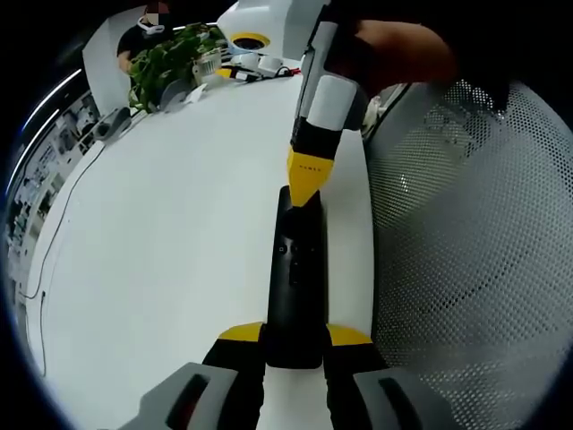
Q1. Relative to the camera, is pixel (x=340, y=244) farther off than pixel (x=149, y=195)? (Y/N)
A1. N

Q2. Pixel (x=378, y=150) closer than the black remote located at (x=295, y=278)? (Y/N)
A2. N

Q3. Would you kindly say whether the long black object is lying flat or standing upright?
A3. The long black object is lying flat.

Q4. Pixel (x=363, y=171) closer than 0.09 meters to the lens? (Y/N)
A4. N

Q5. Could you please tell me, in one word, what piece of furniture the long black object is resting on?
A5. Table

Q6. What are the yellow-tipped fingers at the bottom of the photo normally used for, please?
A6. They are normally used for gripping and picking up objects.

